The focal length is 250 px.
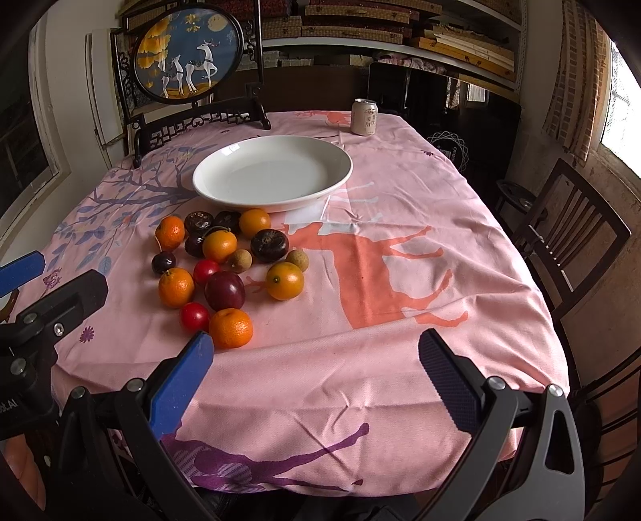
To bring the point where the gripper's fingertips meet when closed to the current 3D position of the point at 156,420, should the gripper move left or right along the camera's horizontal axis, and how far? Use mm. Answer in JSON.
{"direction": "left", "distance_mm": 50}

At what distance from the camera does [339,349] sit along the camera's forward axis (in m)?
0.190

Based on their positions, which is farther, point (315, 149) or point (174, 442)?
point (315, 149)

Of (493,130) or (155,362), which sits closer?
(155,362)

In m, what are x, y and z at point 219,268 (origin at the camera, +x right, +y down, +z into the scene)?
(-0.100, 0.007, 0.240)

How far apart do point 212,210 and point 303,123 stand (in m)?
0.438

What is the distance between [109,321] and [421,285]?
1.147 feet

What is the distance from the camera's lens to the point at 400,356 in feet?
0.616

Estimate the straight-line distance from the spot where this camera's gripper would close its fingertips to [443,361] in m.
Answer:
0.068

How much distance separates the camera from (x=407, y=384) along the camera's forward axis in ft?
0.551

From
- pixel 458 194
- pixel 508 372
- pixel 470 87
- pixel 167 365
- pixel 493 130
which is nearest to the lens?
pixel 167 365

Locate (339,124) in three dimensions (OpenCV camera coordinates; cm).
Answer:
(6.4, -38.3, 61.0)

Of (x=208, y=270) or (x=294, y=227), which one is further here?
(x=294, y=227)

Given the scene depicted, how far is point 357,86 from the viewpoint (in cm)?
102.1

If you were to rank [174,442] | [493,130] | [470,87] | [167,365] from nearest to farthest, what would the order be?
[167,365], [174,442], [493,130], [470,87]

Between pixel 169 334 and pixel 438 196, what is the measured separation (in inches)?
16.07

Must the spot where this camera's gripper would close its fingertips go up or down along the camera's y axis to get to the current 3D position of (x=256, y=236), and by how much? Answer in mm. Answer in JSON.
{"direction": "up", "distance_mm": 64}

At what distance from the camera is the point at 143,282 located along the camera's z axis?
0.241 meters

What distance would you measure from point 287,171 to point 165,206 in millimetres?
214

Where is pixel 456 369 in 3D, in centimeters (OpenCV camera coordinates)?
(5.0, 3.9, 7.3)

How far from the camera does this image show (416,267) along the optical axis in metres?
0.258

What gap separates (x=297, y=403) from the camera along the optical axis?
15.7 cm

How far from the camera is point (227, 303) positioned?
0.207m

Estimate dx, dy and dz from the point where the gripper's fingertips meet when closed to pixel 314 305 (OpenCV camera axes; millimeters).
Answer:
(-4, 5, 101)

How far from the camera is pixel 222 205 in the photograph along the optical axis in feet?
0.957

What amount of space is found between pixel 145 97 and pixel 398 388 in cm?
189.5

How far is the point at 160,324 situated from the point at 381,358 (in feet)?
0.693
